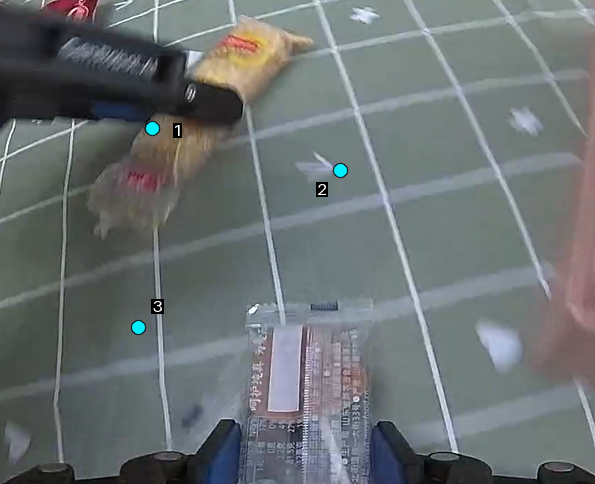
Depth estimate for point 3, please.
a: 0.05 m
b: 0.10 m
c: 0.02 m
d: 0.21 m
d: 0.21 m
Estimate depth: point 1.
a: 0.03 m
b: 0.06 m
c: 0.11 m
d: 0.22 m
d: 0.22 m
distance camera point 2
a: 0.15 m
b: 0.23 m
b: 0.23 m
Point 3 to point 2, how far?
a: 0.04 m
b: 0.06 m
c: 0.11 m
c: 0.11 m
